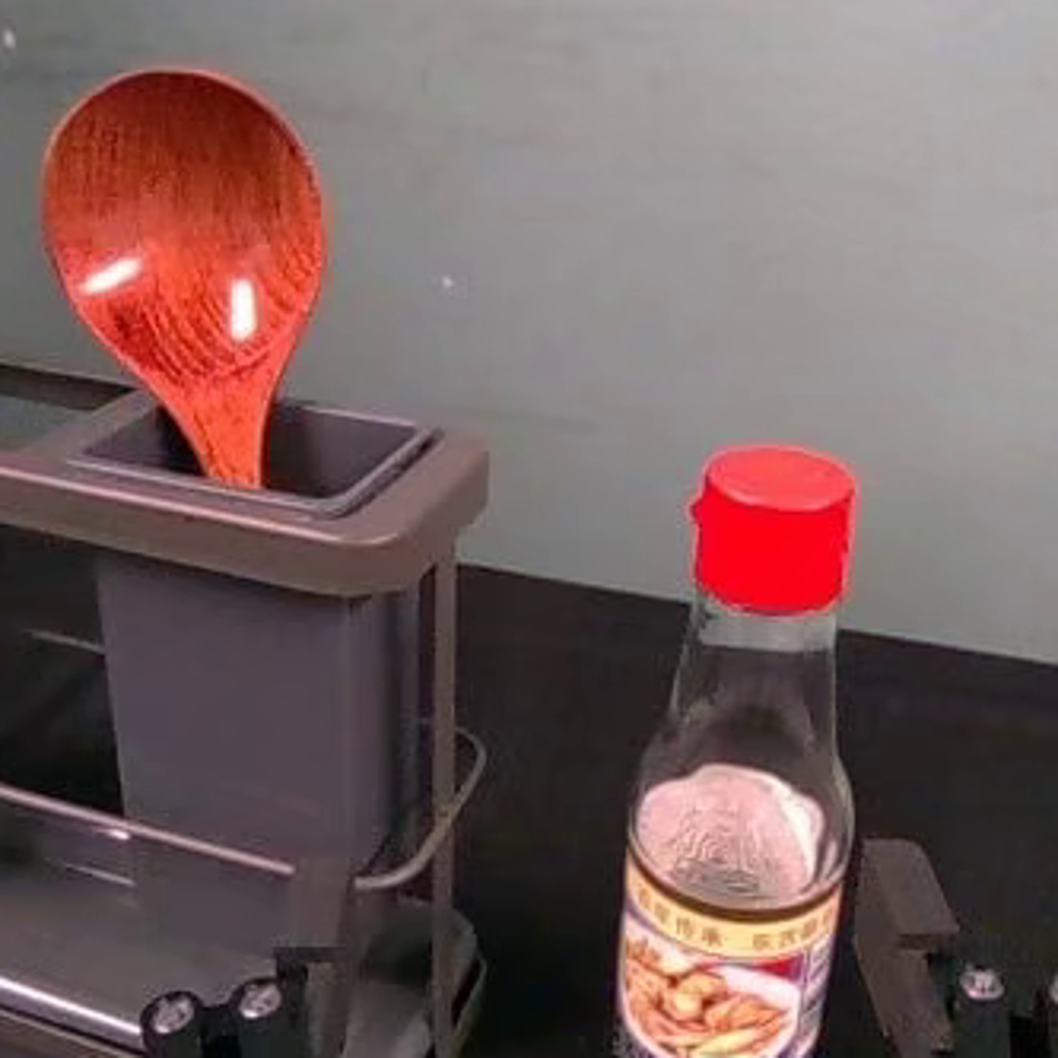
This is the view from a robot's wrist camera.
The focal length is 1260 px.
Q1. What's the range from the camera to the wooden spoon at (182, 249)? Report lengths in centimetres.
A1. 27.9 centimetres

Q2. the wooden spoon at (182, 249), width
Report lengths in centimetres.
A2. 5.7 centimetres

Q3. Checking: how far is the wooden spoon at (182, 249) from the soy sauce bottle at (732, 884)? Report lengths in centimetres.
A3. 17.8 centimetres

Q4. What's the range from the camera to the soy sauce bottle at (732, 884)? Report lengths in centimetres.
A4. 24.4 centimetres

